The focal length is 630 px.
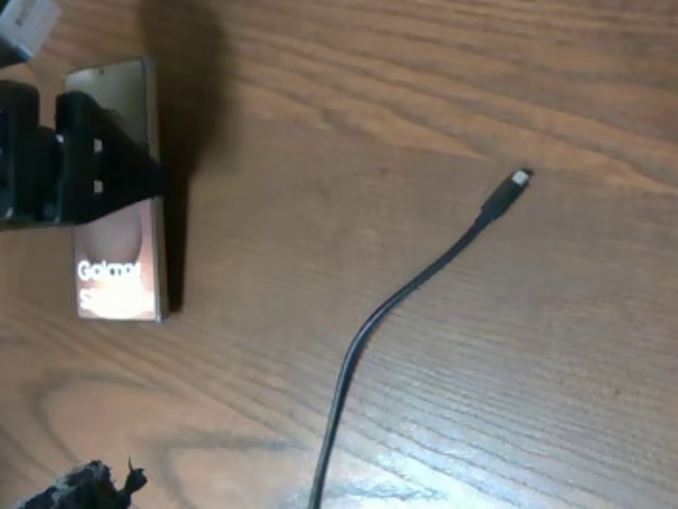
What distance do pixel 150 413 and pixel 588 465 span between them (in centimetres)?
26.6

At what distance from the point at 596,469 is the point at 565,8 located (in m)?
0.237

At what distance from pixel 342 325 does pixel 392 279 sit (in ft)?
0.129

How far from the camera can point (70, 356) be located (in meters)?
0.440

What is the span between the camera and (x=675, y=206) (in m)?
0.285

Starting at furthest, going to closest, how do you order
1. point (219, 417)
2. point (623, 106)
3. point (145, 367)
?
point (145, 367)
point (219, 417)
point (623, 106)

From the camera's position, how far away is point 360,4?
0.371 metres

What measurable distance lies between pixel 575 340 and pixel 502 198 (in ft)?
0.269

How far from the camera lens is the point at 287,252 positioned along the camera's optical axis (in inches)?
14.79

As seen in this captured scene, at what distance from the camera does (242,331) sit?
383mm

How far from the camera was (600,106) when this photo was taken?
1.002ft

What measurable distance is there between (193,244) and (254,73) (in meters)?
0.114

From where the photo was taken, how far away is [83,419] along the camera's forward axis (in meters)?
0.429

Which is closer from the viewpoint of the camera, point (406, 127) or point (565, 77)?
point (565, 77)

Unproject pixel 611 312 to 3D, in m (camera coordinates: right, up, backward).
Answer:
(0.134, -0.028, -0.293)

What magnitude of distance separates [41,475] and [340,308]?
0.248 meters

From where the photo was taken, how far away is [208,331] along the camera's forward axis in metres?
0.394

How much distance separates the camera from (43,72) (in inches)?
18.86

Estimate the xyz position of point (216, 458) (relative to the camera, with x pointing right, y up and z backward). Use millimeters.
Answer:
(-73, -123, -382)

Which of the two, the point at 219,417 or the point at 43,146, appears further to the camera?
the point at 219,417

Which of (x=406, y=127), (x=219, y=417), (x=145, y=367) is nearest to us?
(x=406, y=127)

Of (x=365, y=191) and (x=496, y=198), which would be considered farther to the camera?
(x=365, y=191)

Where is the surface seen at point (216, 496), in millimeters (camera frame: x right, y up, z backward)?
(-72, -145, -380)
